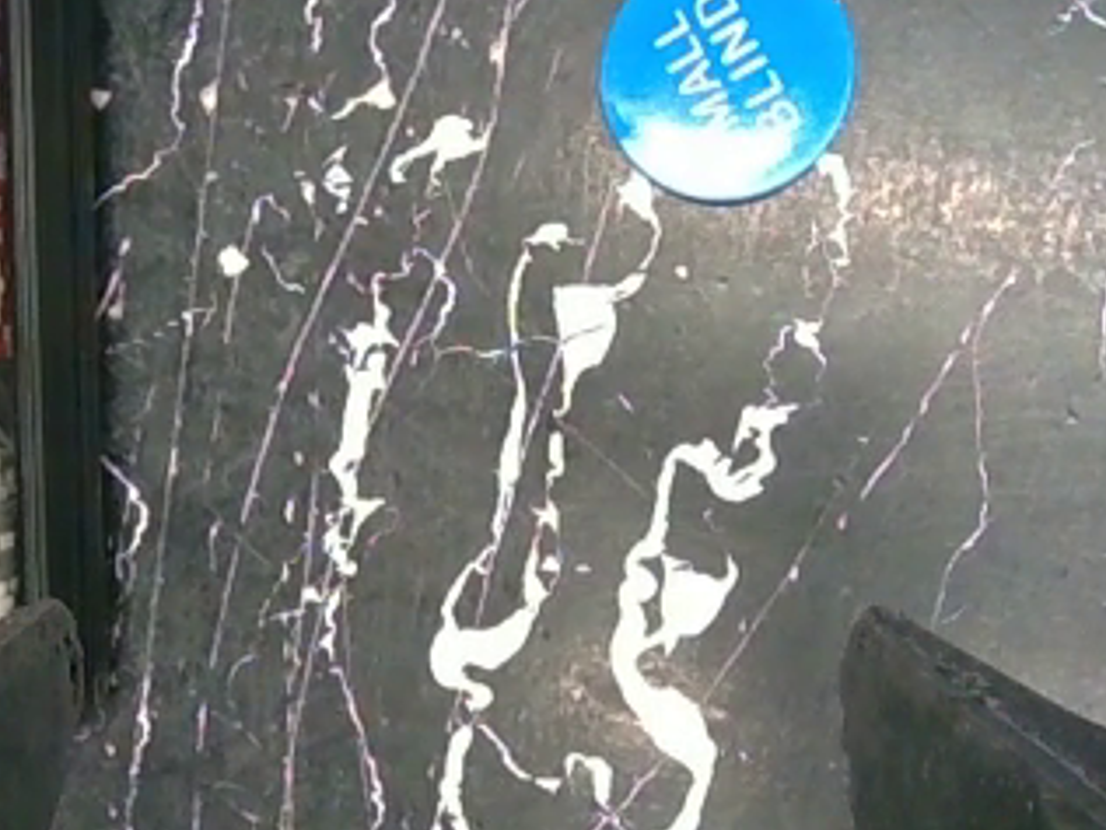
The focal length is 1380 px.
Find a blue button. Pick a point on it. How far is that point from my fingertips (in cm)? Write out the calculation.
Where the fingertips would meet: at (449, 648), depth ≈ 14.9 cm
Blue button: at (729, 64), depth ≈ 27.1 cm
Forward = object depth − fingertip depth = 27.1 − 14.9 = 12.2 cm
Right of the fingertips ≈ 5.4 cm
Down from the fingertips ≈ -9.9 cm
Straight-line distance = √(forward² + right² + down²) = √(12.2² + 5.4² + (-9.9)²) = 16.6 cm
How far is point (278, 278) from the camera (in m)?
0.30
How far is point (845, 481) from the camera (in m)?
0.28
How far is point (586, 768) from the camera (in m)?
0.30
